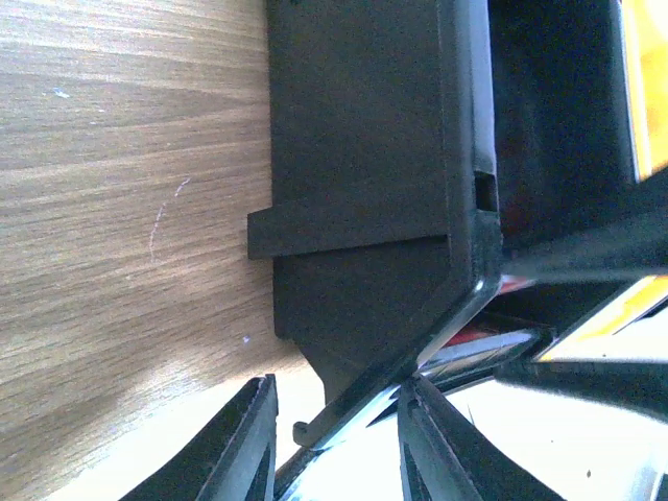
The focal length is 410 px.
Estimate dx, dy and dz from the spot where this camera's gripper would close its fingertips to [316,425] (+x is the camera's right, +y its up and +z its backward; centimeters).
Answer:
(-0.5, -0.8, -0.5)

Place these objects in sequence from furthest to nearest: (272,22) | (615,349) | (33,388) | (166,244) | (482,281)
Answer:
(615,349), (272,22), (166,244), (33,388), (482,281)

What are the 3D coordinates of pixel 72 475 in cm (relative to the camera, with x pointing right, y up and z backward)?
(-6.0, -5.1, -9.3)

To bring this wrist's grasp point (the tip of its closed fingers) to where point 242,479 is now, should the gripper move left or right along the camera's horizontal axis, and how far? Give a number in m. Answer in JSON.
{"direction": "left", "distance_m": 0.017}

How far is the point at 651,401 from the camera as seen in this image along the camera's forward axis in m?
0.08

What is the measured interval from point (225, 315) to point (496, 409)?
0.17 meters

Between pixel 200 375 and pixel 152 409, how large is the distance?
0.048ft

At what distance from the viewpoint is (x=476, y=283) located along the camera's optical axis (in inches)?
2.67

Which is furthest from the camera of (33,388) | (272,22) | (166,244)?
(272,22)

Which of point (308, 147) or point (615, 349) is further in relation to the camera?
point (615, 349)

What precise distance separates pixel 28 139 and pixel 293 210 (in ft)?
0.21

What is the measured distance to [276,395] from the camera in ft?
0.33

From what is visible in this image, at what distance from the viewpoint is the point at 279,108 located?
0.13m

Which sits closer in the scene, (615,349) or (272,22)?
(272,22)

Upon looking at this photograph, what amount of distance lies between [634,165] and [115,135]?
16.7 centimetres

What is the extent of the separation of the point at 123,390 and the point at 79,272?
0.03 metres

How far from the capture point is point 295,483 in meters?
0.13

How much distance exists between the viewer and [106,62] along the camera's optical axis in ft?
0.34

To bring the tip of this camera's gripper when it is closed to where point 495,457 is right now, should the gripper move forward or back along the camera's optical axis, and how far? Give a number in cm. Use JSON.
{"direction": "back", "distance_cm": 3.7}

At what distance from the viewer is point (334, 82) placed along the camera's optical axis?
10.8 centimetres

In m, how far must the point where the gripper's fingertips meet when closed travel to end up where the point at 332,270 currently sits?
0.03

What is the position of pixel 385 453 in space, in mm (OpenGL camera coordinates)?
(21, -79, -161)

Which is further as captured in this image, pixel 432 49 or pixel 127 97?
pixel 127 97

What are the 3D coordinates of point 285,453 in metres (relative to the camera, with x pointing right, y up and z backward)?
(-0.015, -0.064, -0.131)

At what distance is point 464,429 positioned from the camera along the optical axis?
66 millimetres

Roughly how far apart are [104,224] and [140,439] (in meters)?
0.06

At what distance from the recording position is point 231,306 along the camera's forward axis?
0.12m
